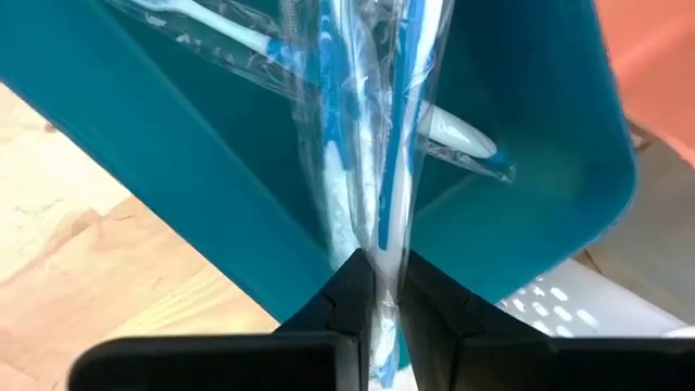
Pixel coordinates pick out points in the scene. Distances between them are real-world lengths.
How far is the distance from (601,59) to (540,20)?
2.2 centimetres

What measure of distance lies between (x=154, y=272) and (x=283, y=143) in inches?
3.53

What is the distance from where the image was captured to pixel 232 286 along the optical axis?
181 millimetres

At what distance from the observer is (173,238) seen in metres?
0.16

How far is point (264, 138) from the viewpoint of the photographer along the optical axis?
0.493ft

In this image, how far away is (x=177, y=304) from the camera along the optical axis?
0.586 feet

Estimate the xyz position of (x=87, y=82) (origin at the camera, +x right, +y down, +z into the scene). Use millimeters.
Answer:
(-71, -32, 95)

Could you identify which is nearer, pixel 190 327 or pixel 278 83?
pixel 278 83

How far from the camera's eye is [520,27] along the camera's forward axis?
0.384 ft

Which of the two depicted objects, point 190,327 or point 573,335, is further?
point 190,327

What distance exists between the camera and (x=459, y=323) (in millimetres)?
63

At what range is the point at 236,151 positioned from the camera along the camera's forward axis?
0.15 metres

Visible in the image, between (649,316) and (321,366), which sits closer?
(321,366)

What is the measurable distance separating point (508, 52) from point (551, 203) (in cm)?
6.2

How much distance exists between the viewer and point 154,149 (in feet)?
0.34

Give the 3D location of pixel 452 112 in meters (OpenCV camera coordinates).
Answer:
(0.047, -0.040, 0.161)

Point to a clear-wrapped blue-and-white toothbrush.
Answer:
(364, 141)

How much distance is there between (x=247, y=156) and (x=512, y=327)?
12.4 cm
